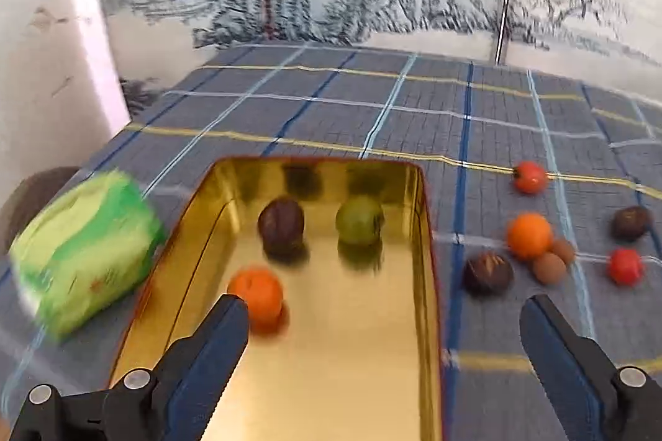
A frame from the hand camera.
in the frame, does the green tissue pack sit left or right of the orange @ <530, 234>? left
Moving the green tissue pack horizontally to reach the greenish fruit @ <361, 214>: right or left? right
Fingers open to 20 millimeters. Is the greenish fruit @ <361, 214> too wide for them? yes
